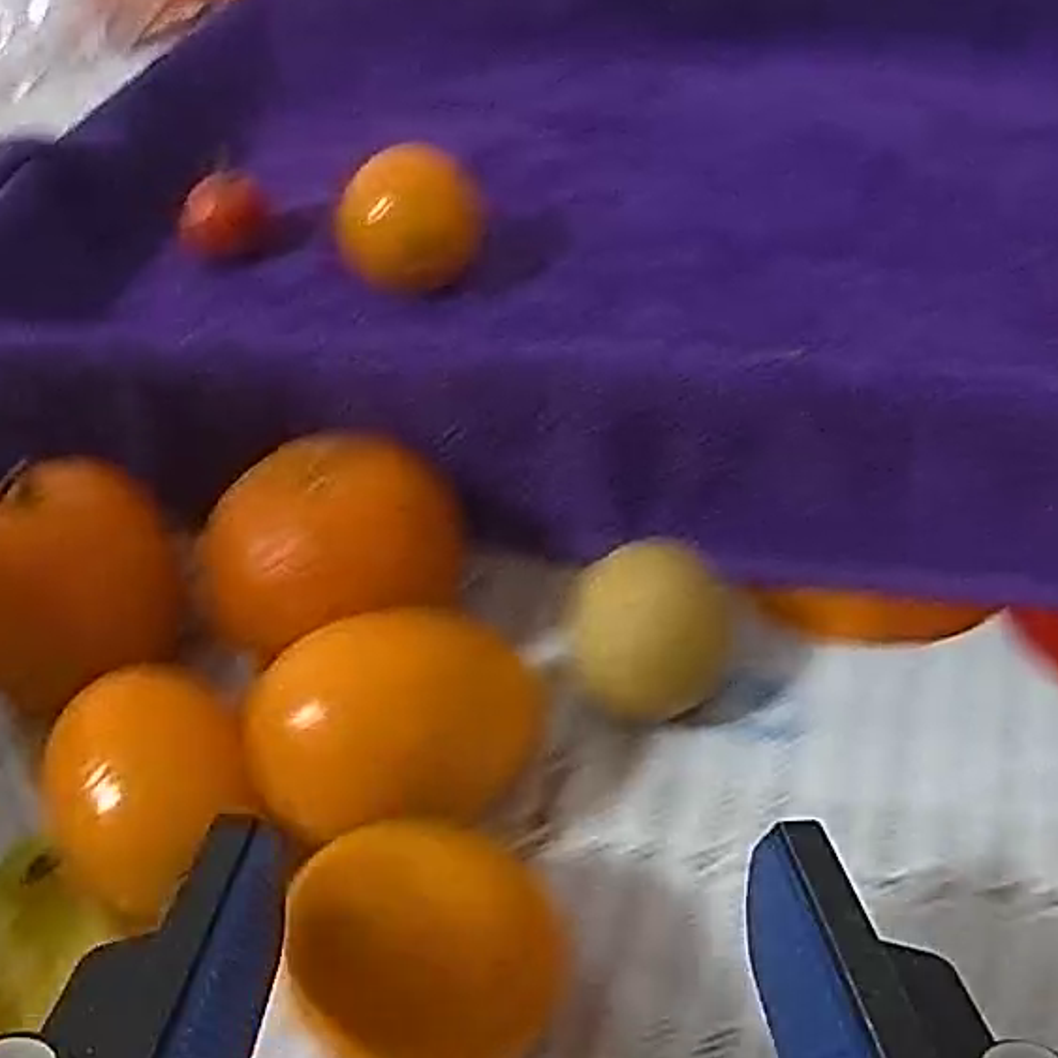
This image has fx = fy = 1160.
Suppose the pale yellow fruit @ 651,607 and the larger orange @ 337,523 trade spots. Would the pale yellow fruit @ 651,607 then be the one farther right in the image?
No.
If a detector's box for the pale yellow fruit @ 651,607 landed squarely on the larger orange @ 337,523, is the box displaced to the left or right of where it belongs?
Left.
